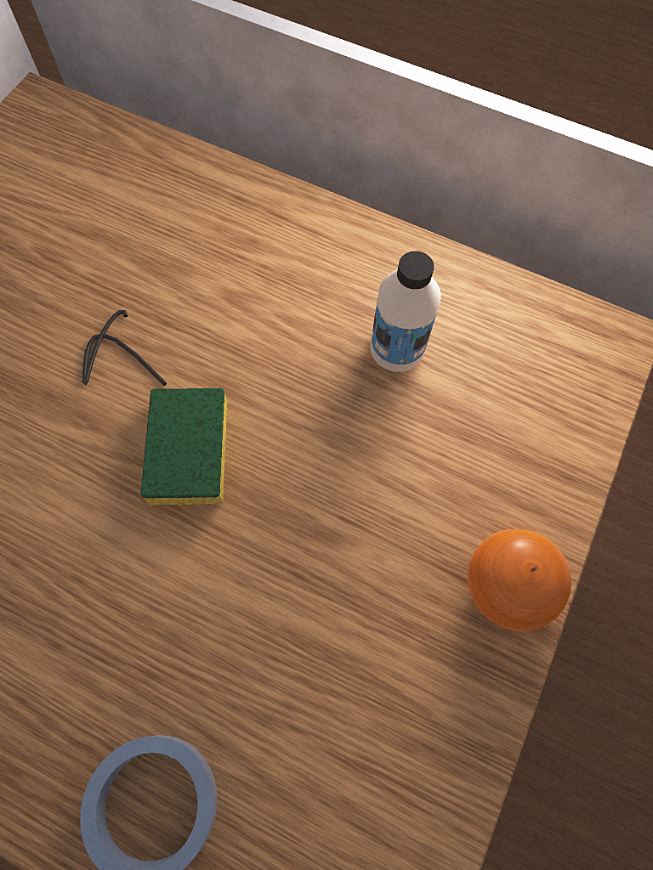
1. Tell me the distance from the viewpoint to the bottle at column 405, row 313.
58 centimetres
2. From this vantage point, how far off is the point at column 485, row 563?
53 centimetres
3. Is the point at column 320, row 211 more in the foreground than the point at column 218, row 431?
No
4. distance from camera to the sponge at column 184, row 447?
60 centimetres
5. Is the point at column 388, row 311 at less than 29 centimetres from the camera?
No
